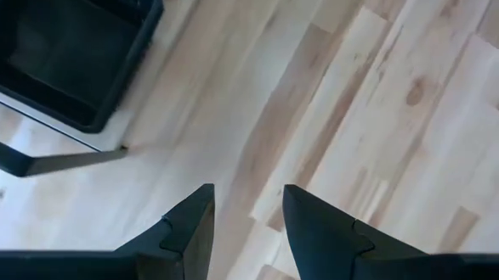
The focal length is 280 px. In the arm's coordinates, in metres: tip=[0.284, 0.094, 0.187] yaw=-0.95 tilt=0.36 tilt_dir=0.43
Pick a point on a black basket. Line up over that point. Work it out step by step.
Black basket: pixel (74, 58)
Going straight down, the gripper lands at: (226, 168)
Error right in the image ≈ -0.145 m
Error up in the image ≈ 0.108 m
Image right, in the arm's axes = (cos(yaw), sin(yaw)) = (cos(-0.95), sin(-0.95)) = (0.582, -0.813)
Image up, in the arm's axes = (-sin(yaw), cos(yaw)) = (0.813, 0.582)
Move = error right * image right + error up * image up = -0.145 * (0.582, -0.813) + 0.108 * (0.813, 0.582) = (0.003, 0.181) m
Target = tip + move = (0.284, 0.094) + (0.003, 0.181) = (0.287, 0.275) m
Length of the move = sqrt(0.003^2 + 0.181^2) = 0.181 m
Lined up before moving (within 0.02 m)? 0.181 >= 0.02, so no
